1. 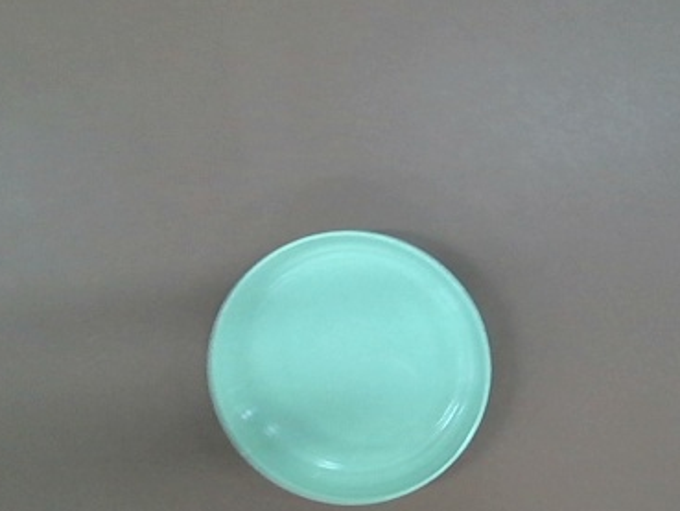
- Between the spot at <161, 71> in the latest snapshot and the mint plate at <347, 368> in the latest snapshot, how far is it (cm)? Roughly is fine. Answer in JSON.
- {"result_cm": 25}
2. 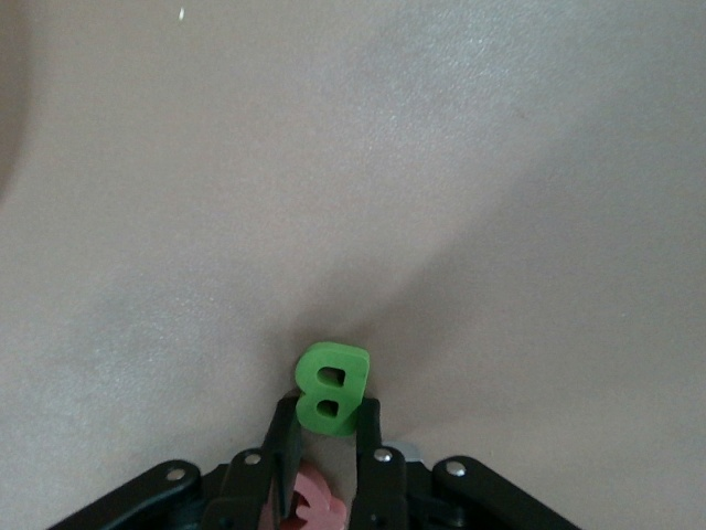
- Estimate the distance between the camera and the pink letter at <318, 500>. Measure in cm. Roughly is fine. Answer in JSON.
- {"result_cm": 15}
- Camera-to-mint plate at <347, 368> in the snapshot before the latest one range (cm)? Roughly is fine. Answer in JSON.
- {"result_cm": 53}
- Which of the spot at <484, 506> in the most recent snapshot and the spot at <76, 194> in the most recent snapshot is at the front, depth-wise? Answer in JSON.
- {"result": "spot at <484, 506> in the most recent snapshot"}
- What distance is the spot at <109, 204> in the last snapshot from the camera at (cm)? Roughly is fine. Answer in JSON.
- {"result_cm": 15}
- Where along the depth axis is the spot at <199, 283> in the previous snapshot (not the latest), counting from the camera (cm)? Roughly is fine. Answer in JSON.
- {"result_cm": 54}
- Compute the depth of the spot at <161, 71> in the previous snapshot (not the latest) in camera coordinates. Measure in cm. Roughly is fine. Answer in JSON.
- {"result_cm": 53}
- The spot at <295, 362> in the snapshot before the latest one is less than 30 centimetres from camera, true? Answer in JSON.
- {"result": false}
